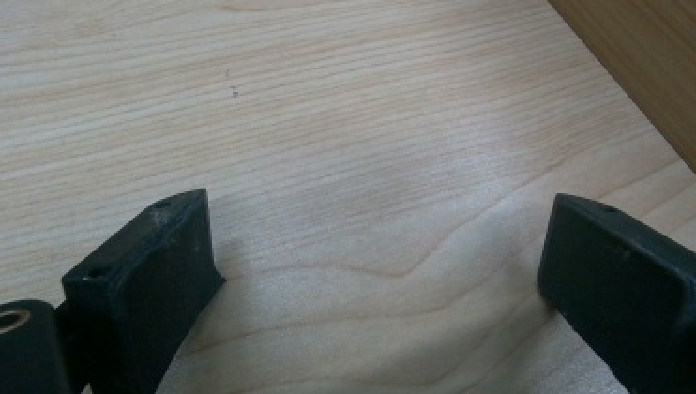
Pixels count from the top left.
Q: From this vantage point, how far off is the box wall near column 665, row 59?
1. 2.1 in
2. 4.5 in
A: 2.
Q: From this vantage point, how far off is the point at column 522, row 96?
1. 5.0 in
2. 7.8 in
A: 1.
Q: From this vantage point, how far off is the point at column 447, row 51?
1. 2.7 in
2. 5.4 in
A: 2.
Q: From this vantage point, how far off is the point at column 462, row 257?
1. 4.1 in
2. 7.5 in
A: 1.
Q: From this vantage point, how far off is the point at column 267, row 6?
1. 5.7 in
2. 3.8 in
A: 1.
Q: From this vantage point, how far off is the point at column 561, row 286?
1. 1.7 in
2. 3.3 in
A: 2.
